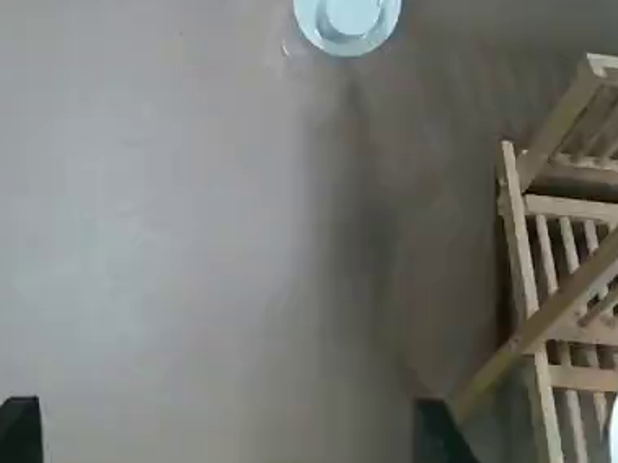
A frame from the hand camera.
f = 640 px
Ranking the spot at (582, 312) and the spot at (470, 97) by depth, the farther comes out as the spot at (470, 97).
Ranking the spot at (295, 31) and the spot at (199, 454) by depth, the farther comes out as the spot at (199, 454).
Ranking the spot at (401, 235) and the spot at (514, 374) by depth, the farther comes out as the spot at (401, 235).
